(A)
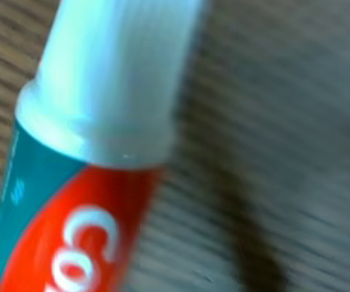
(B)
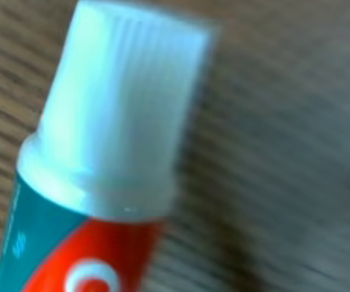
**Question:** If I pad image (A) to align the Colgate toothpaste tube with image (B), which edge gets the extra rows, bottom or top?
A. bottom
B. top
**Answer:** B

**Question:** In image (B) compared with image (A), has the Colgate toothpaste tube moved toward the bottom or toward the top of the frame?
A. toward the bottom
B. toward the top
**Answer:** A

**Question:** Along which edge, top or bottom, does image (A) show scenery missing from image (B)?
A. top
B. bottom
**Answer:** B

